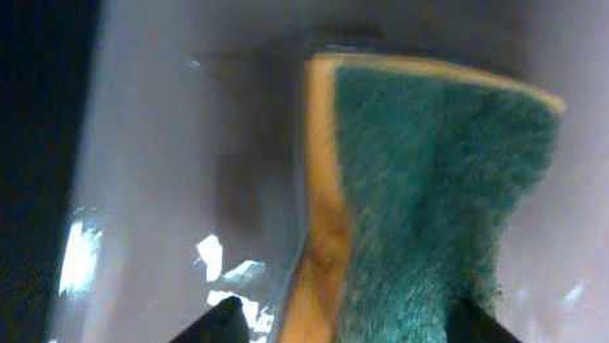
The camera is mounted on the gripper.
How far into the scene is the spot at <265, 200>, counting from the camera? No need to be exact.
12 centimetres.
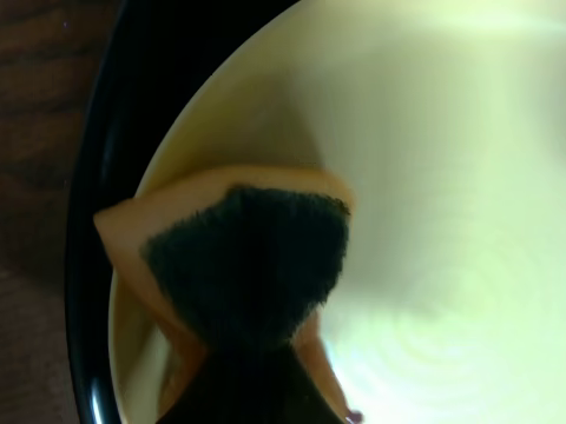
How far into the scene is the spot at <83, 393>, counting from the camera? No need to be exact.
10 centimetres.
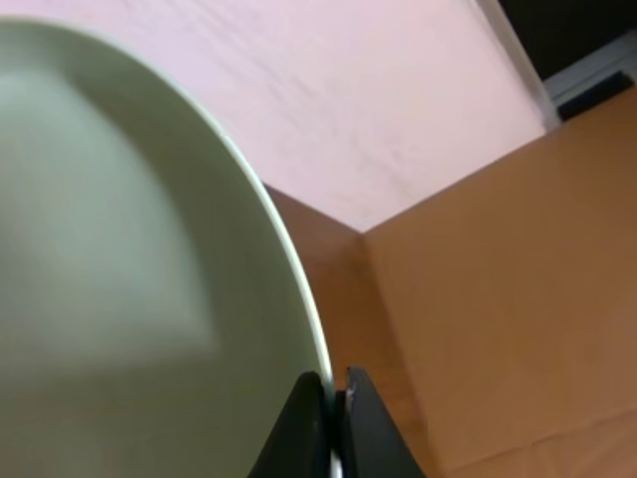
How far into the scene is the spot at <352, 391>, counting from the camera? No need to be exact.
8 centimetres.
